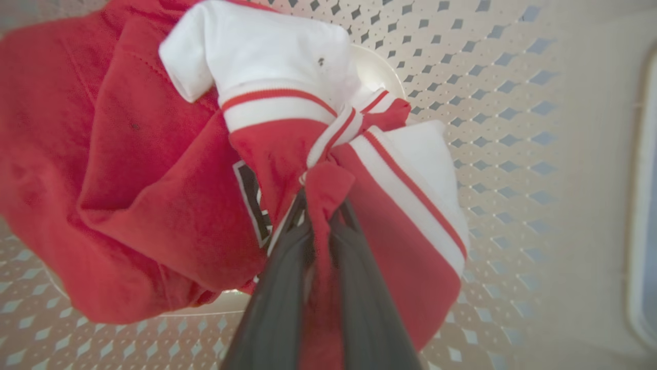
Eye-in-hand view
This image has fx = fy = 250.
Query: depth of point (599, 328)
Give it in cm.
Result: 8.2cm
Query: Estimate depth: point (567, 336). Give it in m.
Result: 0.090m
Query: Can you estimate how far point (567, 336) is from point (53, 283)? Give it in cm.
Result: 27.3cm
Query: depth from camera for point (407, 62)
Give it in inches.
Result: 6.3in
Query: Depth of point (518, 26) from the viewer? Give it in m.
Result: 0.101m
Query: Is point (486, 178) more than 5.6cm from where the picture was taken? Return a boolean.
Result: true
